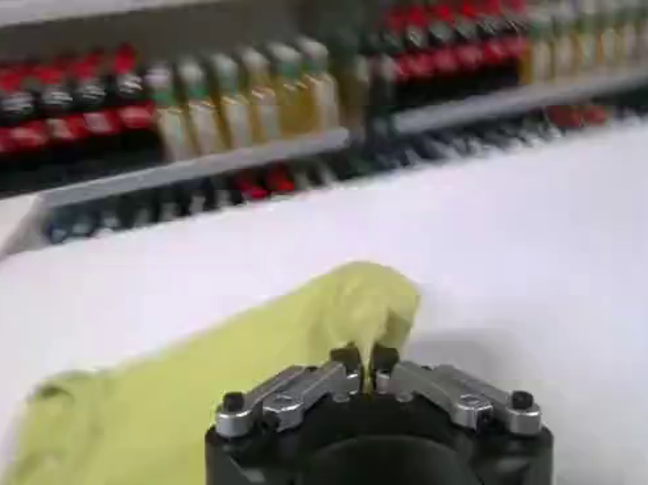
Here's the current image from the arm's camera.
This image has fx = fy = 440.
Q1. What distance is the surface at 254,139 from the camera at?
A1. Close to 1062mm.

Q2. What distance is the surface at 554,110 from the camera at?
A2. Close to 1384mm.

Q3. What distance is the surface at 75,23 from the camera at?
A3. Close to 1107mm.

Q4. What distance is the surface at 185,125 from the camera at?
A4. Close to 1006mm.

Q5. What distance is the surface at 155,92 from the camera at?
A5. Close to 968mm.

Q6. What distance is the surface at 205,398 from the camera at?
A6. Close to 311mm.

